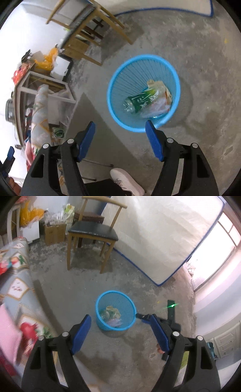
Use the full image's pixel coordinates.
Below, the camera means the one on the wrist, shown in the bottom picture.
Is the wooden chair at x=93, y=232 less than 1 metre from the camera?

yes

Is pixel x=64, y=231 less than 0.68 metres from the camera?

no

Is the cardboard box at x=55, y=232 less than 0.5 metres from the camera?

no

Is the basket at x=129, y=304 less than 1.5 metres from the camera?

yes

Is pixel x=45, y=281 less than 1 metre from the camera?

yes

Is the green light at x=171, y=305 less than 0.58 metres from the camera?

yes

